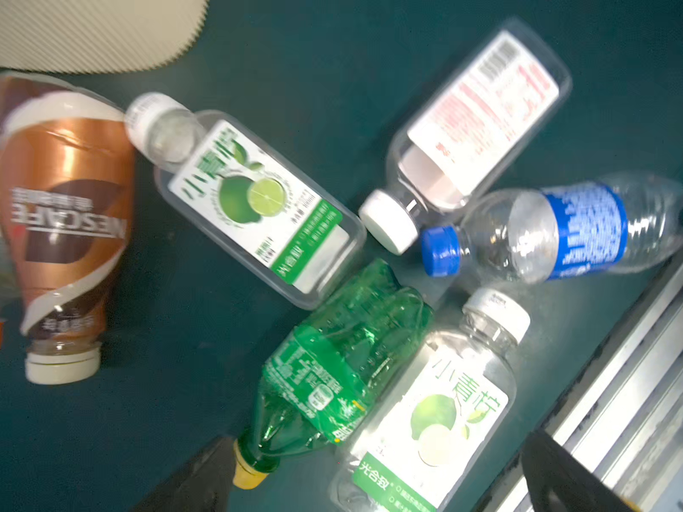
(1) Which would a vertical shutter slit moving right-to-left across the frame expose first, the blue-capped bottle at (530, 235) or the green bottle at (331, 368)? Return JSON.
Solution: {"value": "the blue-capped bottle"}
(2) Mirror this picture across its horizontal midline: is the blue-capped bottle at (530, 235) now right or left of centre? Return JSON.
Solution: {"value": "right"}
